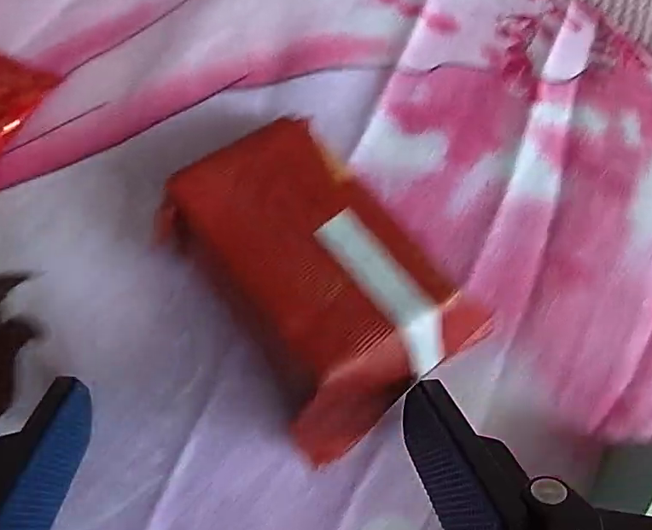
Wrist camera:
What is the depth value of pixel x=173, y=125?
Somewhere near 143 millimeters.

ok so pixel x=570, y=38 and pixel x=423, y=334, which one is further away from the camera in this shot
Pixel x=570, y=38 is the farther one.

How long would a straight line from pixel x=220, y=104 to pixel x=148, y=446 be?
Around 97 millimeters.

